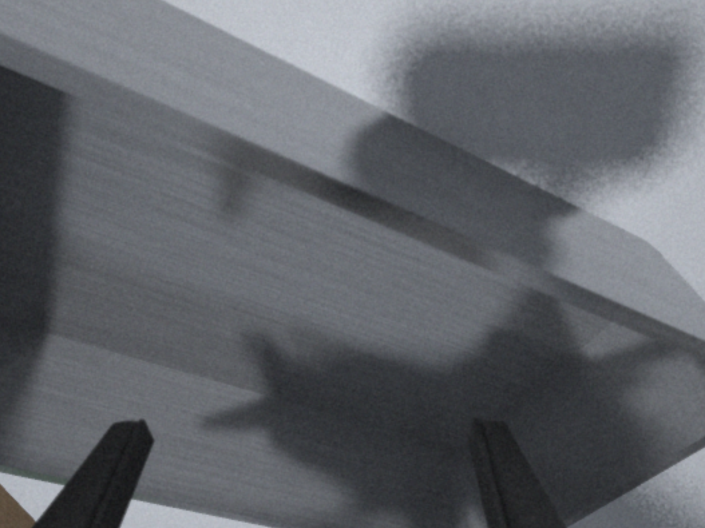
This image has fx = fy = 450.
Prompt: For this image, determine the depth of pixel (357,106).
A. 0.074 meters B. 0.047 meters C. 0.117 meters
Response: C

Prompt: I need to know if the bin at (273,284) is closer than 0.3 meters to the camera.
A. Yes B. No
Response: A

